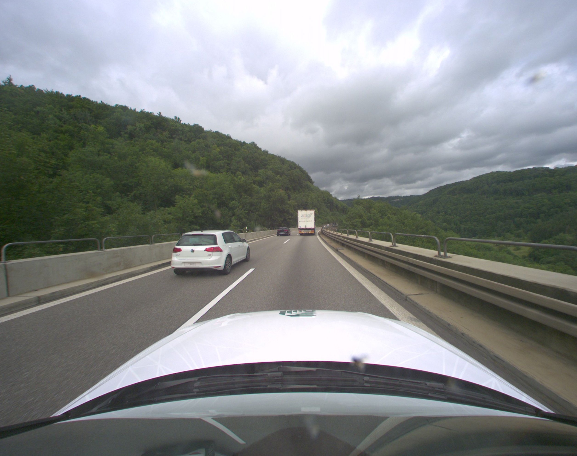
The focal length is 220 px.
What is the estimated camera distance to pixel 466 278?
3320 mm

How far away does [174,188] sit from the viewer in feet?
179

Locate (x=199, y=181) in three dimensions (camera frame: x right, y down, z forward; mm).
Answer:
(-26597, -13569, 67327)

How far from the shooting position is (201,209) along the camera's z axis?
2095 inches

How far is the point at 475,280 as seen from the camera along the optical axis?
3149 mm

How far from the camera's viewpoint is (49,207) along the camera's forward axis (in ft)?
31.3

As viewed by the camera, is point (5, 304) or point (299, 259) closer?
point (5, 304)

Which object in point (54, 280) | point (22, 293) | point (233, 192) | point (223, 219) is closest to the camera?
point (22, 293)

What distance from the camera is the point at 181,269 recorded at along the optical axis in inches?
227

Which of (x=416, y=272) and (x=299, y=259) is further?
(x=299, y=259)

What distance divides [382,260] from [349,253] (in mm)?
4044

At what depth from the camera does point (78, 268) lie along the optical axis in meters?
6.34

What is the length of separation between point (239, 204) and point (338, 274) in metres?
57.4

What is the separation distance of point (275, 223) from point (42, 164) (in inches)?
2423

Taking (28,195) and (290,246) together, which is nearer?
(28,195)

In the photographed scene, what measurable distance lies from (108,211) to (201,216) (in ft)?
64.1

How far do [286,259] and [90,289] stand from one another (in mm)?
6735

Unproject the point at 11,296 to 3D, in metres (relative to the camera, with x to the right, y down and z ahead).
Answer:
(-5.80, 1.41, 4.86)

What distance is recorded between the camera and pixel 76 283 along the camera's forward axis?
19.4ft

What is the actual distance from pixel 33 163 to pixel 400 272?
517 inches

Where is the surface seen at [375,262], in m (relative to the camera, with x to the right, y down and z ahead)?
(3.14, 1.24, 7.99)

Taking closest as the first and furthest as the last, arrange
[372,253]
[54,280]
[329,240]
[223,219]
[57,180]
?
1. [54,280]
2. [372,253]
3. [57,180]
4. [329,240]
5. [223,219]

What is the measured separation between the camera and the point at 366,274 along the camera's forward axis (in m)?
6.79
